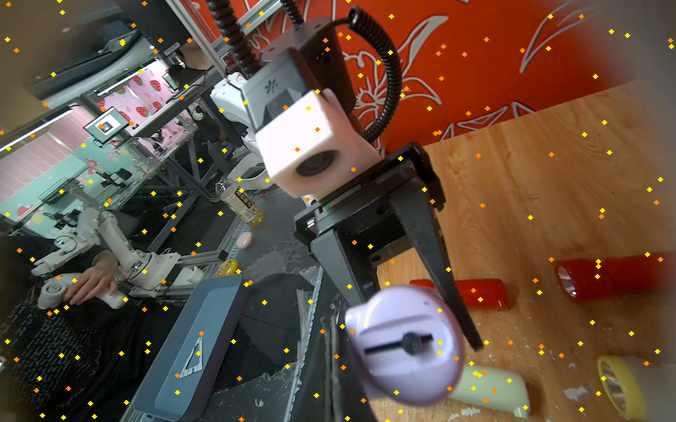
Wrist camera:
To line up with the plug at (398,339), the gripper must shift right.
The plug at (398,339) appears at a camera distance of 3.0 inches.
